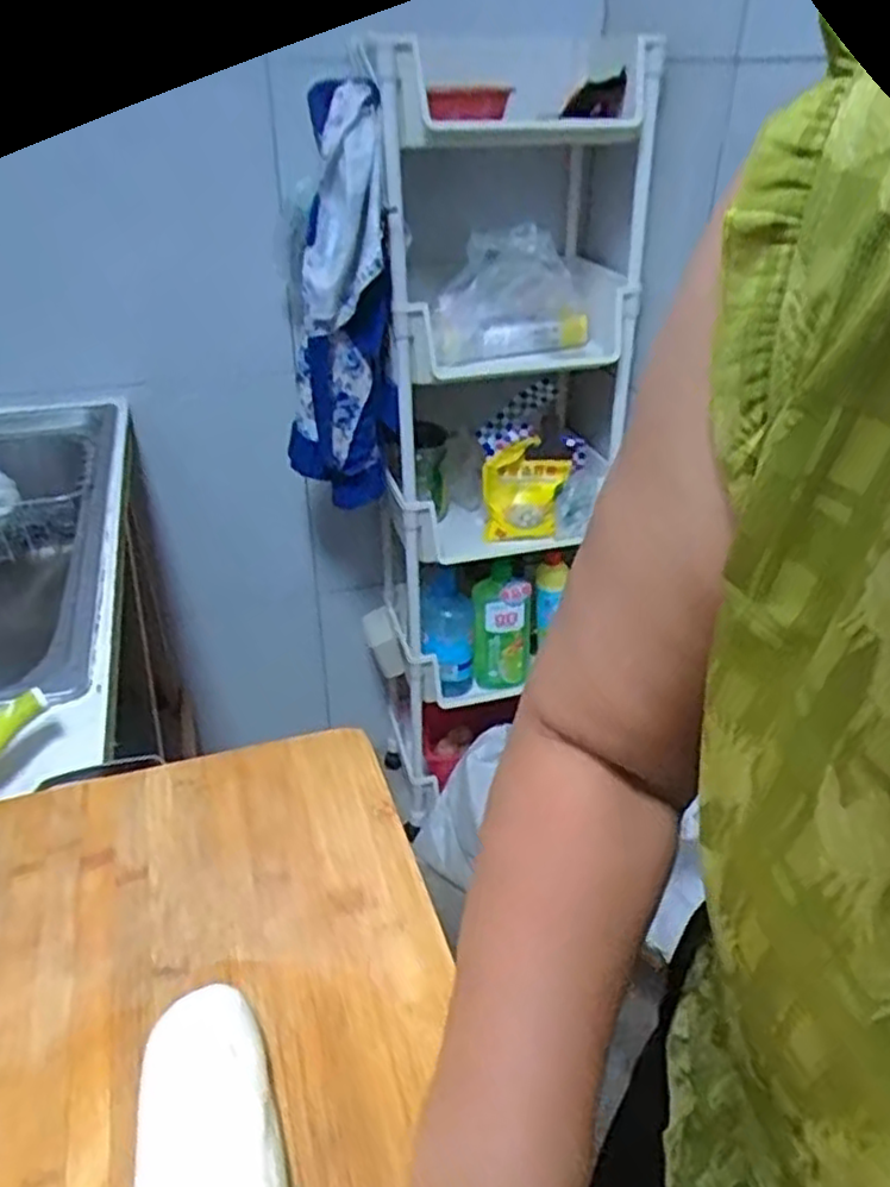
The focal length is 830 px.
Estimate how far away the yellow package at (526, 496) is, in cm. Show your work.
Edges: (529, 437), (529, 540)
Actual size ≈ 15.8 cm
Size in pixels = 540 − 437 = 103 px
Distance from the camera = focal length × actual size ÷ size in pixels = 830 × 15.8 ÷ 103 = 127.3 cm
